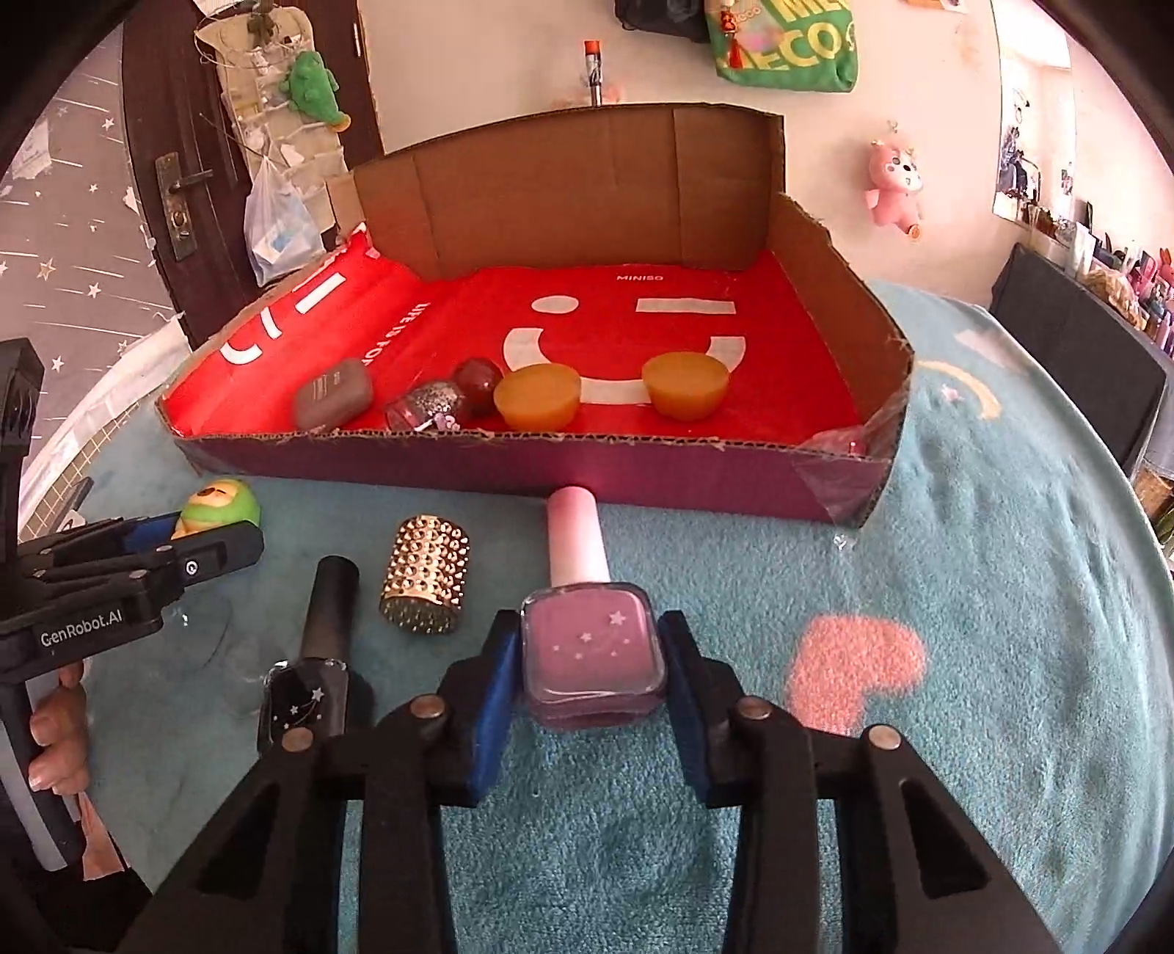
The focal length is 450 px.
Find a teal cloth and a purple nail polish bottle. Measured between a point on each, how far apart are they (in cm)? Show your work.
Teal cloth: at (621, 869), depth ≈ 8.4 cm
Purple nail polish bottle: at (593, 660), depth ≈ 10.5 cm
Difference across the image ≈ 5.2 cm
Depth difference = 10.5 − 8.4 = 2.1 cm
Straight-line distance = √(difference across the image² + depth difference²) = √(5.2² + 2.1²) = 5.6 cm
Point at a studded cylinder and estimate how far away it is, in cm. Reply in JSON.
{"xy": [430, 558], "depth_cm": 12.8}
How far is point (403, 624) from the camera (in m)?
0.132
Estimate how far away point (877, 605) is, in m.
0.122
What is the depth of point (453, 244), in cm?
33.2
